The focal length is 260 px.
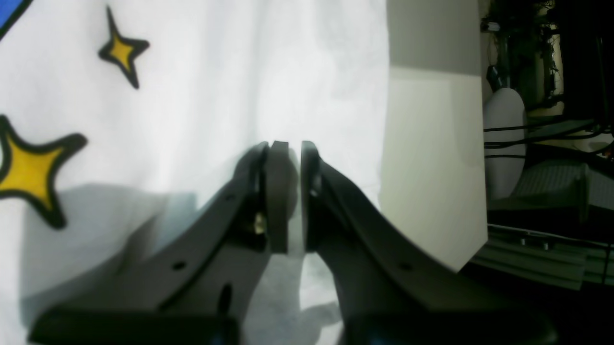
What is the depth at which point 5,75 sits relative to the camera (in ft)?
0.265

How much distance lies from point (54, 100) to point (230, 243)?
3.17 inches

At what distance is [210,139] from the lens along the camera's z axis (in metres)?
0.121

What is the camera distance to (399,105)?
0.210m

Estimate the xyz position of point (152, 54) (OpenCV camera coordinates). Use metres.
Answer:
(-0.062, -0.048, 0.106)

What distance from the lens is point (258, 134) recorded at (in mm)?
135

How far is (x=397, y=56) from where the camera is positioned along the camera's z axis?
20.5cm

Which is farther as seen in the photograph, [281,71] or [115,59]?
[281,71]

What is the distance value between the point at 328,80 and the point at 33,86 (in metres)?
0.131

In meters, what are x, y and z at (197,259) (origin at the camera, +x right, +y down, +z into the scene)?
(-0.025, 0.020, 0.060)

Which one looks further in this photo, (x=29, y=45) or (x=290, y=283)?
(x=290, y=283)

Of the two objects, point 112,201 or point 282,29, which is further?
point 282,29

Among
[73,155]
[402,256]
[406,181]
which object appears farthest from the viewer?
[406,181]

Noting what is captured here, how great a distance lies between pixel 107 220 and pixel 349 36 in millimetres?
164

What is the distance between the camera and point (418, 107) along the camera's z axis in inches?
8.96

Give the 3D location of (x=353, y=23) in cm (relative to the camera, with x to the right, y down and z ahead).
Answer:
(3.1, -9.7, 17.0)

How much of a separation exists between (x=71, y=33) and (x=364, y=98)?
0.493 ft

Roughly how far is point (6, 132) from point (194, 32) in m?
0.075

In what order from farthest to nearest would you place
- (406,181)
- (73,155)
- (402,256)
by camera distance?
1. (406,181)
2. (73,155)
3. (402,256)

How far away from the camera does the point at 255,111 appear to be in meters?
0.133

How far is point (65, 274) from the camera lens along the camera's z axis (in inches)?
3.66

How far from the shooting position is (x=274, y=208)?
9.9 cm

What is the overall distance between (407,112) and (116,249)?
21.3 cm
